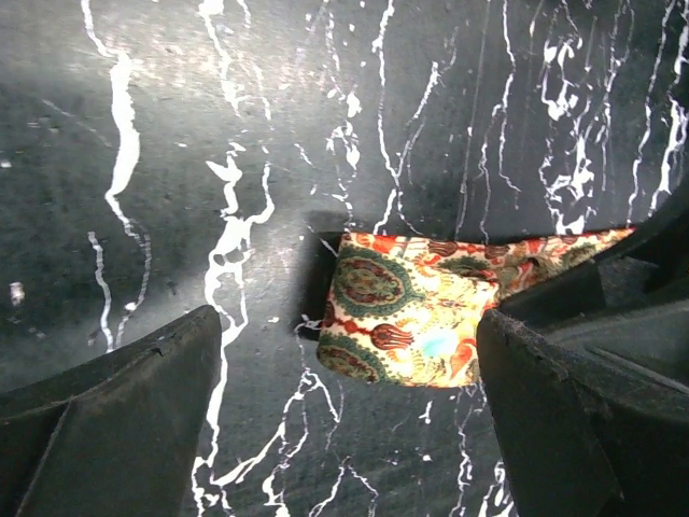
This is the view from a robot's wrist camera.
How far back from the lens is the point at (x=562, y=241) in millimeters?
288 mm or so.
How far back from the lens is the point at (x=521, y=453) in millimeters?
108 mm or so.
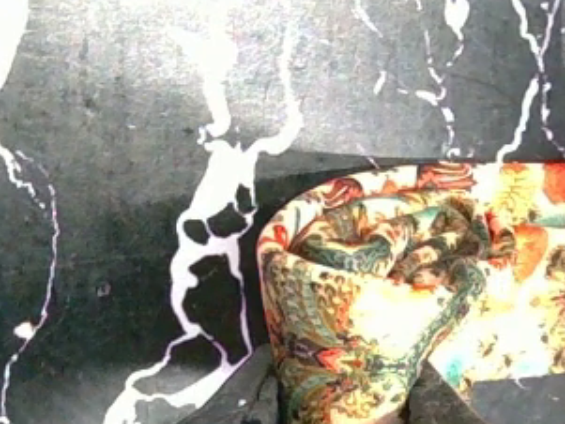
How far back from the lens is the point at (x=297, y=278) in millimeters?
113 mm or so.
How far back from the lens is the point at (x=2, y=166) in millimeters?
150 mm or so.
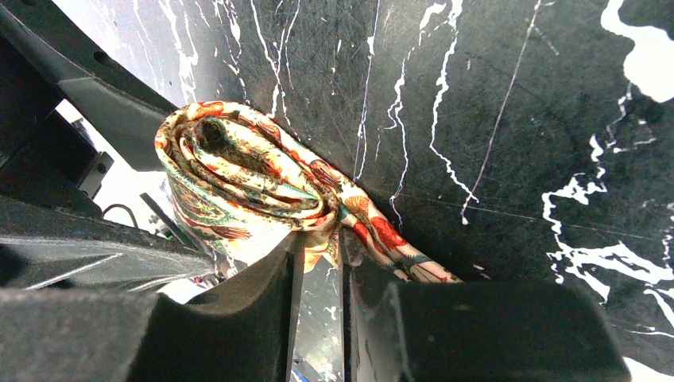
How far back from the lens is the point at (x=629, y=81) in millimeters?
62 mm or so.
How far back from the lens is the point at (x=9, y=212) in millimeters?
113 mm or so.
